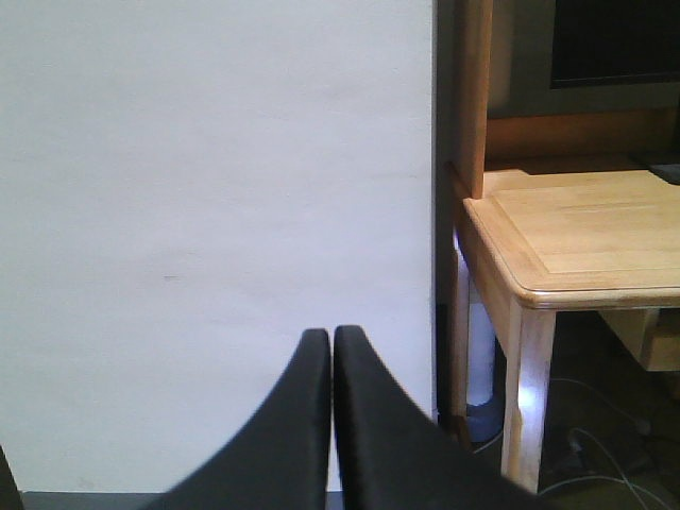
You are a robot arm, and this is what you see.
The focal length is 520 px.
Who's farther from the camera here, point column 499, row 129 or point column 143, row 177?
point column 499, row 129
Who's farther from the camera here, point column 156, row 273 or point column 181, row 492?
point column 156, row 273
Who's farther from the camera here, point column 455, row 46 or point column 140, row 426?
point column 140, row 426
